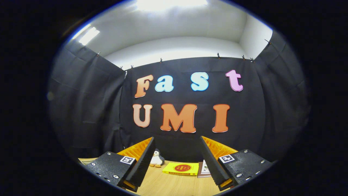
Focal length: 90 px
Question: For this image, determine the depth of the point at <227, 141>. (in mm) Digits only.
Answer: 682

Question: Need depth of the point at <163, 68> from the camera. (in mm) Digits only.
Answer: 1107

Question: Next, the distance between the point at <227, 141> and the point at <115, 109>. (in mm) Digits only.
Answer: 1474

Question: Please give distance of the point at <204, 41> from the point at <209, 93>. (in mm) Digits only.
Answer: 1766

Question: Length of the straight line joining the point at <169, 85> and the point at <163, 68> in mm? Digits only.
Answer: 338

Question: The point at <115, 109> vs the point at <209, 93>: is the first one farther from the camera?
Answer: yes

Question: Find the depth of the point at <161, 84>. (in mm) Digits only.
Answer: 1044

